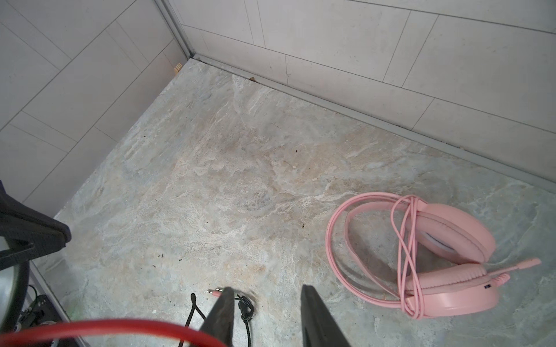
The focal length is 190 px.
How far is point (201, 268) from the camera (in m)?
0.414
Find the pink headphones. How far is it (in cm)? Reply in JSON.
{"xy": [454, 291], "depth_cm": 24.5}
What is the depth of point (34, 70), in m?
0.447
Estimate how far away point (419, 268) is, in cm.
34.1
